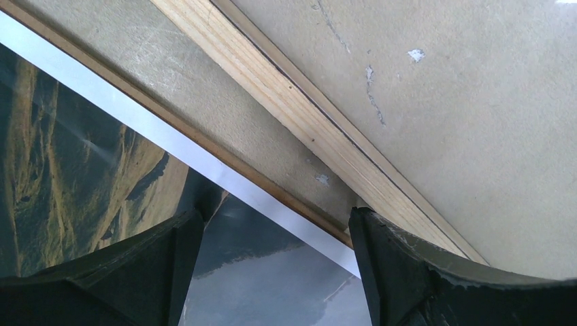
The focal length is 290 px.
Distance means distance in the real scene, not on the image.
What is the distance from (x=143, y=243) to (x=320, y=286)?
111mm

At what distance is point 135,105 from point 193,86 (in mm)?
27

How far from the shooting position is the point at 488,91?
13.4 cm

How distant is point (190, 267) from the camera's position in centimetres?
13.2

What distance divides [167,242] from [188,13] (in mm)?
93

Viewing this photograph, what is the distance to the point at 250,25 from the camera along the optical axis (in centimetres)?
12.4

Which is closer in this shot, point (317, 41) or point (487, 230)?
point (317, 41)

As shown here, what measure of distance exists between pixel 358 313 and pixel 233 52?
0.164 meters

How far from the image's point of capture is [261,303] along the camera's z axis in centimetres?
17.7

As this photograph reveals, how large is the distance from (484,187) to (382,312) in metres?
0.090

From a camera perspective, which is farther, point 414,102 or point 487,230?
point 487,230

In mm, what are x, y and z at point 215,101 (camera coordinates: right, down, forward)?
(-36, -30, 136)

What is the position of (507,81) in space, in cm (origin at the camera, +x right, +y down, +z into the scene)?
(9.8, -3.9, 13.2)

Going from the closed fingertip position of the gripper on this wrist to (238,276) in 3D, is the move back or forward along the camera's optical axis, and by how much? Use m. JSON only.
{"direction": "forward", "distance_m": 0.021}

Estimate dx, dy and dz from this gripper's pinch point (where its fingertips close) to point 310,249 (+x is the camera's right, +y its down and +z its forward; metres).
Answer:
(0.018, 0.021, 0.013)

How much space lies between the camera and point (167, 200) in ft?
0.494

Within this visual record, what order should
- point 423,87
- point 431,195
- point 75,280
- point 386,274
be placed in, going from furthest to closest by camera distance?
point 431,195 → point 423,87 → point 386,274 → point 75,280

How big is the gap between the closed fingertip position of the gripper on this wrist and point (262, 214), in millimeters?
9

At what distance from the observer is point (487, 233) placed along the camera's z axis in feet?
0.533

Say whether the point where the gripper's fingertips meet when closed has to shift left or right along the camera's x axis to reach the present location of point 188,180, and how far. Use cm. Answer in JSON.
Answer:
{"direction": "left", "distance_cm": 4.4}

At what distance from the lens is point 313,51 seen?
127mm

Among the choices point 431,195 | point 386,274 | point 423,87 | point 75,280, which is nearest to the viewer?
point 75,280

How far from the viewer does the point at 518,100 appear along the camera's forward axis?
0.135 metres

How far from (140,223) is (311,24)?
0.433ft

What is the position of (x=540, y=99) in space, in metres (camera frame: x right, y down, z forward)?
(0.116, -0.031, 0.135)

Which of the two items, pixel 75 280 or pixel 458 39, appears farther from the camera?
pixel 458 39

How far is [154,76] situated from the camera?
0.132 meters
